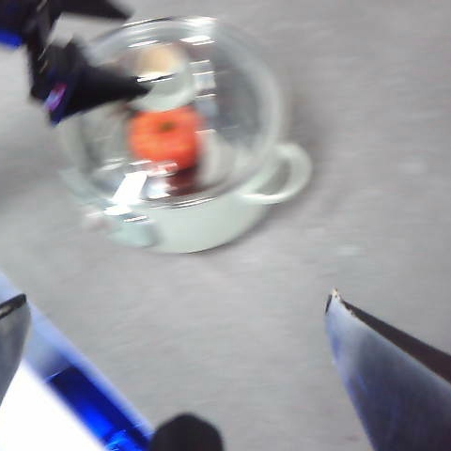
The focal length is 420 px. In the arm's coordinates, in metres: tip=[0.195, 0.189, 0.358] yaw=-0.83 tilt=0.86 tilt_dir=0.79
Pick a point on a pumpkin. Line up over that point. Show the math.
Pumpkin: pixel (164, 138)
Where the gripper would land: (193, 405)
Gap right in the image ≈ -0.026 m
Gap up in the image ≈ 0.256 m
Image right, in the arm's axes = (cos(yaw), sin(yaw)) = (cos(-0.83), sin(-0.83)) = (0.675, -0.738)
Image up, in the arm's axes = (-sin(yaw), cos(yaw)) = (0.738, 0.675)
Move = gap right × image right + gap up × image up = -0.026 × (0.675, -0.738) + 0.256 × (0.738, 0.675) = (0.171, 0.192) m
New position = tip + move = (0.195, 0.189) + (0.171, 0.192) = (0.366, 0.381) m
Length of the move = √(0.171² + 0.192²) = 0.257 m
Already lined up (within 0.02 m)? 0.257 ≥ 0.02, so no
